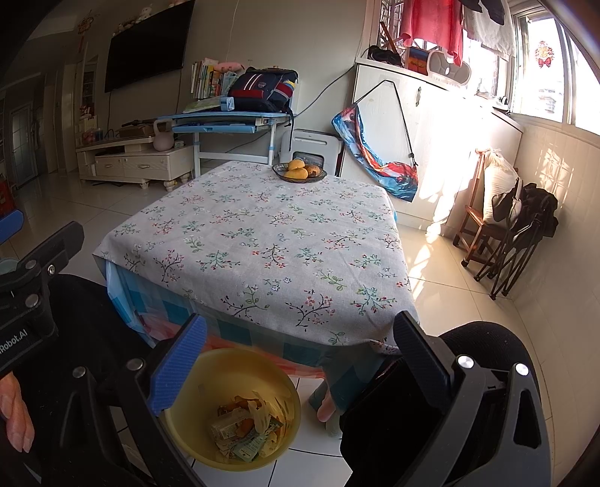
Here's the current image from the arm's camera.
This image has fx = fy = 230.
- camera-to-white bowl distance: not found
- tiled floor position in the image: (468, 299)
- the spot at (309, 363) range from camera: 33.5 centimetres
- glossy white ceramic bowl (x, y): not found
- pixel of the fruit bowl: (299, 172)
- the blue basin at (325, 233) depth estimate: not in view
